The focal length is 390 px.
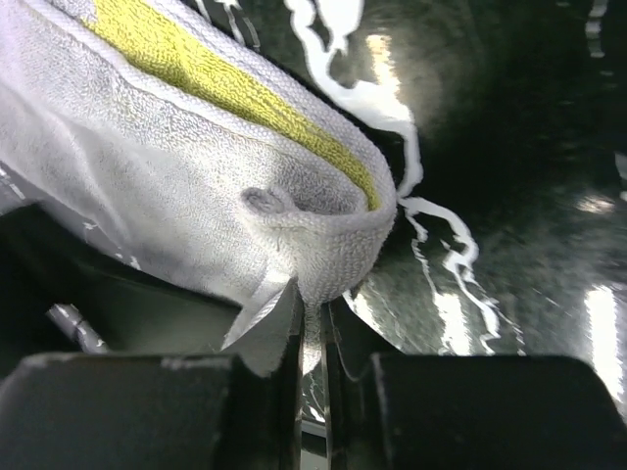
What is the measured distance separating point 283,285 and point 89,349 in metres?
0.112

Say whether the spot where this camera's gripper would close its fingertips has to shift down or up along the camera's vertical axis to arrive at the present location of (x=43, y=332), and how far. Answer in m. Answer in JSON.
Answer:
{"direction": "down", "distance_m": 0.023}

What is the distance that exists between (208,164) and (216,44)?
4.5 cm

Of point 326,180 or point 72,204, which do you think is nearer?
point 326,180

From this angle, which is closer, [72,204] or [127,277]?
[127,277]

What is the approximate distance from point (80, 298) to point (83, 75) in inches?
3.90

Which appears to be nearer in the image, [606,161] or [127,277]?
[606,161]

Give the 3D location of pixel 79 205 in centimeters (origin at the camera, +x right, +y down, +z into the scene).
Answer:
(-13.4, -1.9, 21.4)

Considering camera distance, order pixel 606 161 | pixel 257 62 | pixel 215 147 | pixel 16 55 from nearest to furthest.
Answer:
pixel 606 161 < pixel 257 62 < pixel 215 147 < pixel 16 55

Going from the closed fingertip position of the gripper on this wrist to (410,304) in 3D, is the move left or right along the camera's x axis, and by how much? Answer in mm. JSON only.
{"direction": "right", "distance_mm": 36}

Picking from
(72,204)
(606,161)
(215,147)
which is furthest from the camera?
(72,204)

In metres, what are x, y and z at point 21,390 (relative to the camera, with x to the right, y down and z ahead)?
(-0.025, 0.013, 0.032)

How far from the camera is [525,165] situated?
3.77 inches

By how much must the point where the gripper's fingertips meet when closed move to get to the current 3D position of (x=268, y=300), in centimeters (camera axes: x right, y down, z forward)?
(-1.9, 0.7, 1.6)

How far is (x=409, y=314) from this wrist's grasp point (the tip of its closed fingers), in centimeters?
3.8

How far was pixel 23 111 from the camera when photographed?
0.189 meters

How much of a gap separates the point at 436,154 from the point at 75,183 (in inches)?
7.33

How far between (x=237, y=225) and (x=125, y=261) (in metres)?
0.112

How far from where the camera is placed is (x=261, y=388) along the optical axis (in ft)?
0.160

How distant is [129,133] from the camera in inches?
6.21

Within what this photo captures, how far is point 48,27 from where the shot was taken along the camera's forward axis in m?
0.149

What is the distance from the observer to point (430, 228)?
0.392 ft

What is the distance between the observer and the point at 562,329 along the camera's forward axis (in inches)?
4.61

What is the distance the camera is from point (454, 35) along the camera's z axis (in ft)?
0.287

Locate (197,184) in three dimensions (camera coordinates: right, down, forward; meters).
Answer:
(-0.049, -0.023, 0.158)

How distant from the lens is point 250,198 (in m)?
0.142
